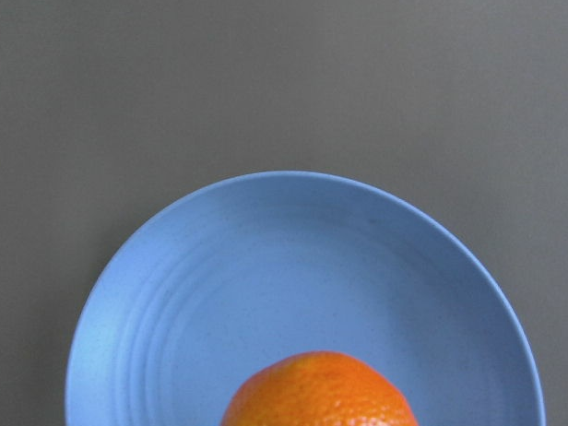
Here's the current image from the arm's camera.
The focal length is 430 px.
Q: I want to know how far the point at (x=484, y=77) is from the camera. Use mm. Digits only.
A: 223
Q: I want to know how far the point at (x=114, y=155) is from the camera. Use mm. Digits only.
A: 256
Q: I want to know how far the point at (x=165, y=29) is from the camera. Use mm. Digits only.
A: 256
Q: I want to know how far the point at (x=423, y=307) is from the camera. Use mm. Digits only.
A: 215
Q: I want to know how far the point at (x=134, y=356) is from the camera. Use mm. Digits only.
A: 230
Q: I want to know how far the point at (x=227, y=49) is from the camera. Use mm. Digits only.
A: 249
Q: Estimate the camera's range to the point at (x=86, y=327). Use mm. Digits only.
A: 219
